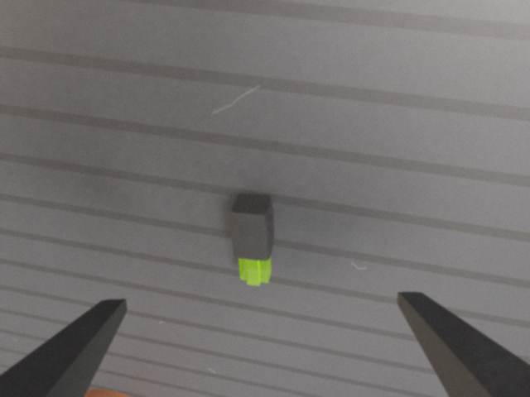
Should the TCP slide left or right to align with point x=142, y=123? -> That's left.
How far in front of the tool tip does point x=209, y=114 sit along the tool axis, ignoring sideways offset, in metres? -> 0.030 m or so.
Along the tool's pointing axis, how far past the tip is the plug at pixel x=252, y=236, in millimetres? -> That'd be 28 mm.
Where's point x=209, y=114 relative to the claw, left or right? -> Left, that's it.
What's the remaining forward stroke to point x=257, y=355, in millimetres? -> 73 mm in the pointing direction.
